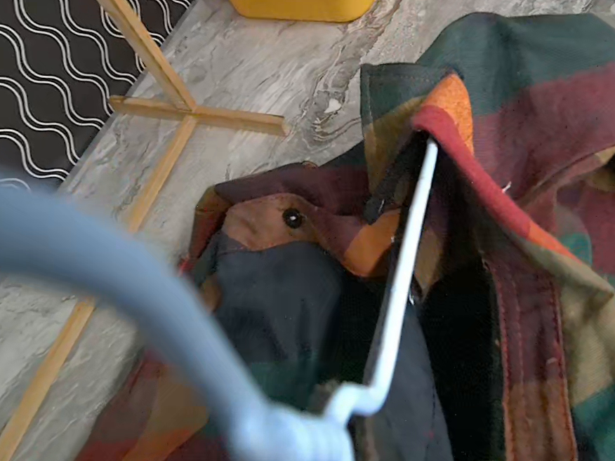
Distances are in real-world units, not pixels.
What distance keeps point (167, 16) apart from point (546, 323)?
746mm

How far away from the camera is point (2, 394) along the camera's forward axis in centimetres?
51.6

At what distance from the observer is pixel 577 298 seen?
16.0cm

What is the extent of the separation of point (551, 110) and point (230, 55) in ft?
1.789

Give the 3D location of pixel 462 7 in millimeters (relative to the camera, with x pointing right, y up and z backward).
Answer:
(202, 273, -565)

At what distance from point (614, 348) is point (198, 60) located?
25.00 inches

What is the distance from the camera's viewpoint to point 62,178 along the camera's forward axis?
65.8 cm

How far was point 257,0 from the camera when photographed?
638 millimetres

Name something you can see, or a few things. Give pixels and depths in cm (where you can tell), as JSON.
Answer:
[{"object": "yellow tray", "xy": [302, 1], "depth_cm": 60.6}, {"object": "white wire hanger", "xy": [401, 279]}]

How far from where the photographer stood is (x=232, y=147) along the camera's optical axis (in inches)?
22.51

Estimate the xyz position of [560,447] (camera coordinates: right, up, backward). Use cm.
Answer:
(7.8, -6.1, -14.9)

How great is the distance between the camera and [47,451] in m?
0.475

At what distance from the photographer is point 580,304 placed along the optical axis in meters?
0.160

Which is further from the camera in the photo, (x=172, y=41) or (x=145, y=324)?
(x=172, y=41)

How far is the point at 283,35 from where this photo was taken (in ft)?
2.101

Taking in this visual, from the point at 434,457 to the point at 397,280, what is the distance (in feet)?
0.208

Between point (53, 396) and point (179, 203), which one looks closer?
point (53, 396)

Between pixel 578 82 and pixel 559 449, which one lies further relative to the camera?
pixel 578 82
